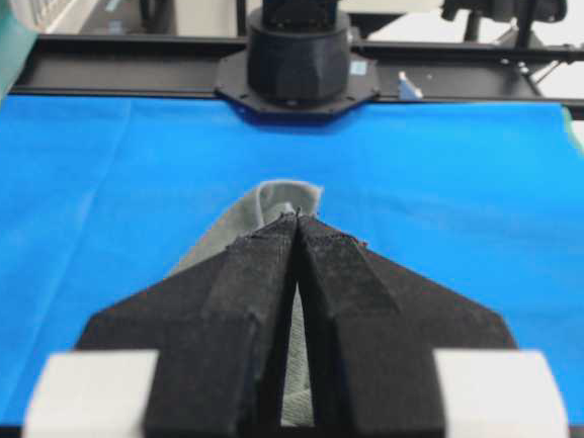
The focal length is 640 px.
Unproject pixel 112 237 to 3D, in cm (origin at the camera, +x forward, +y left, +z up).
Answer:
(59.2, 16.5, -1.7)

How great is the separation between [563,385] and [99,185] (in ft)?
1.506

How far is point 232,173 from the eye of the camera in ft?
2.231

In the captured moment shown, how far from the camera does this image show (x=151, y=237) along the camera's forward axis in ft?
1.948

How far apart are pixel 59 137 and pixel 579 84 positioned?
679 millimetres

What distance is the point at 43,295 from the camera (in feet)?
1.716

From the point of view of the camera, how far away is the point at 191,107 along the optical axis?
0.761 m

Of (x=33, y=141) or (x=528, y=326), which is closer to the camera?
(x=528, y=326)

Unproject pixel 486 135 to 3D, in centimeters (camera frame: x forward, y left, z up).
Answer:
(74.8, -22.5, 9.7)

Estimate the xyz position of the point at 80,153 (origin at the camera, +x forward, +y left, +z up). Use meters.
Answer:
(0.694, 0.230, 0.071)

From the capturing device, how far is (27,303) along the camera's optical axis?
1.691 feet

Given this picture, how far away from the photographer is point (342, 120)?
0.760 meters

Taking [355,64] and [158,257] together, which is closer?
[158,257]

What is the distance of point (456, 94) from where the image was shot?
0.819m

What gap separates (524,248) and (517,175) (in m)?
0.121

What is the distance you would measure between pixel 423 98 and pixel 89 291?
1.572ft

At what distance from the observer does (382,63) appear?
0.902 m

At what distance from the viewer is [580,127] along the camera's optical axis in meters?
0.814

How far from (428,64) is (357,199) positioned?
341 mm

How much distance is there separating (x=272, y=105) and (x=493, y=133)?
25.9 cm
